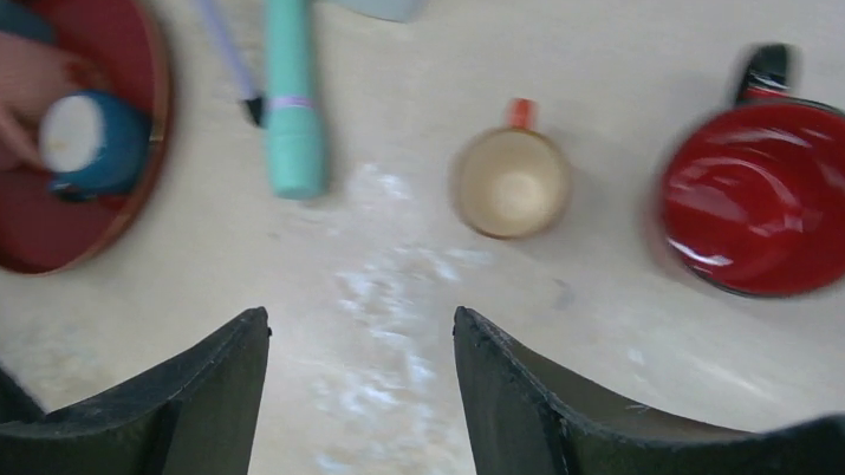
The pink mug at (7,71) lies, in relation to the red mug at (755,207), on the left side of it in the image.
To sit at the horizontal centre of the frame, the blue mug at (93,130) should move right.
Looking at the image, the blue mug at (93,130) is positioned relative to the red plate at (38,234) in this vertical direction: up.
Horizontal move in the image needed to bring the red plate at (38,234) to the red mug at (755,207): right.
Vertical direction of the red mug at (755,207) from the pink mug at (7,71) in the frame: down
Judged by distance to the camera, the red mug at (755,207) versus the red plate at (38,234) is closer.
